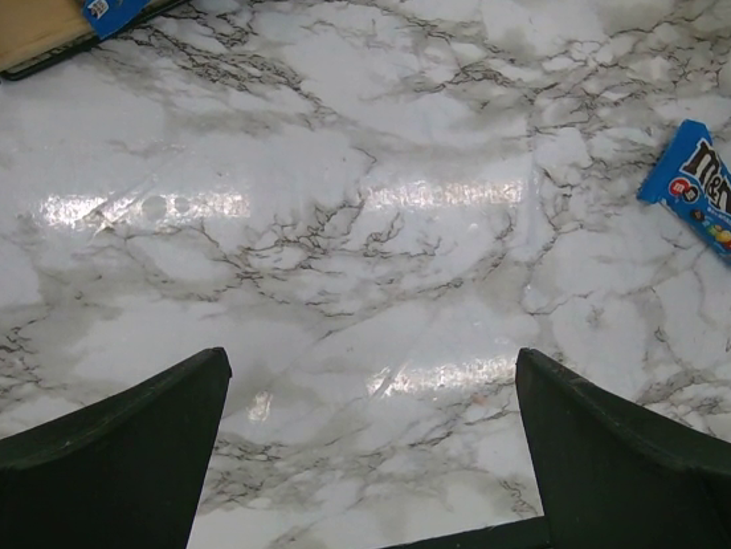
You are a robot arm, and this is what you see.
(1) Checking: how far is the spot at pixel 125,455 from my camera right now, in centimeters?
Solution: 9.4 cm
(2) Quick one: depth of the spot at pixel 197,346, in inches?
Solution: 11.9 in
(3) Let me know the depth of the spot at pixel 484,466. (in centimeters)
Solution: 34.7 cm
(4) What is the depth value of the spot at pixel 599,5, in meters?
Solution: 0.357 m
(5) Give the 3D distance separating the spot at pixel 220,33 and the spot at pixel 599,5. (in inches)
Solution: 10.1 in
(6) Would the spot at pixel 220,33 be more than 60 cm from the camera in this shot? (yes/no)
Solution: No
